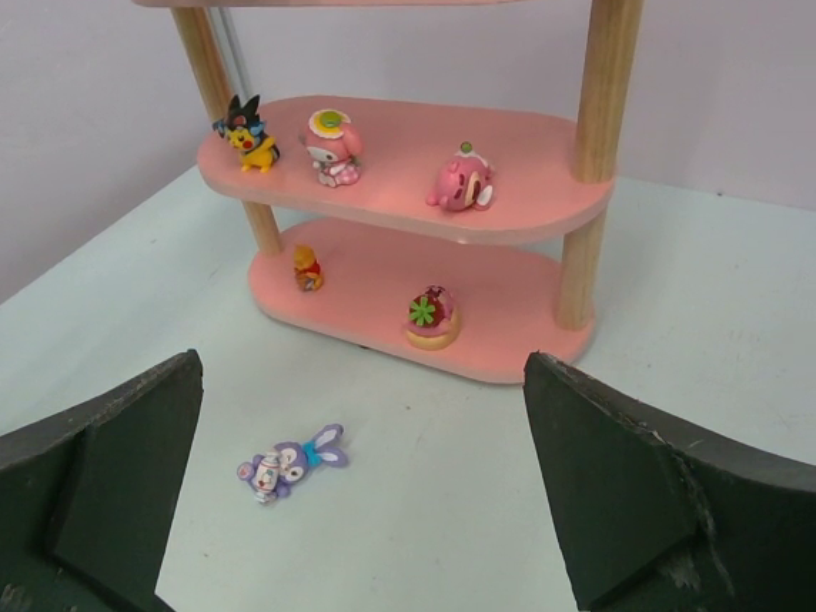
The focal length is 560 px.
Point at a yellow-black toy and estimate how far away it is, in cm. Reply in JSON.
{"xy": [240, 127], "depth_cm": 46.6}
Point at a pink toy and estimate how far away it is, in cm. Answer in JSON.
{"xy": [462, 187], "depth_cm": 39.0}
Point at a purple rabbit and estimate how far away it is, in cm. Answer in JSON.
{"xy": [271, 472], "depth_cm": 45.8}
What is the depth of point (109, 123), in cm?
84.6
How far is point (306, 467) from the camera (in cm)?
48.0
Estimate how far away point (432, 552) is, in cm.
42.6
